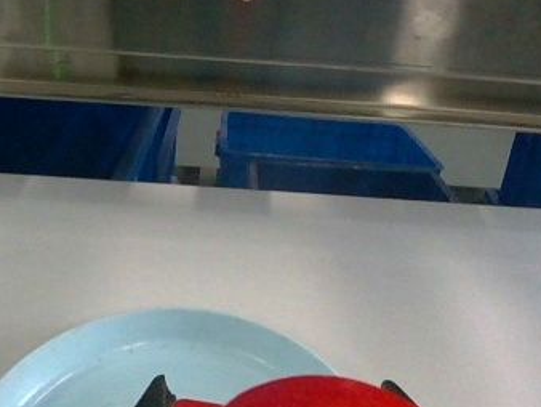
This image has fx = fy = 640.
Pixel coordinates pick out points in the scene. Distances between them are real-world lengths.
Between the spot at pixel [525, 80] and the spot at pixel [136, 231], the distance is 270 millimetres.
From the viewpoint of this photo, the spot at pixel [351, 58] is 410 millimetres away.
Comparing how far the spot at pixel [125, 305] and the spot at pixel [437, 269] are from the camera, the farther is the spot at pixel [437, 269].
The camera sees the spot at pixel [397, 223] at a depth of 483 millimetres.
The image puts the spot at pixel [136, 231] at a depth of 436 millimetres.
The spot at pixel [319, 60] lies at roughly 409 millimetres from the camera.
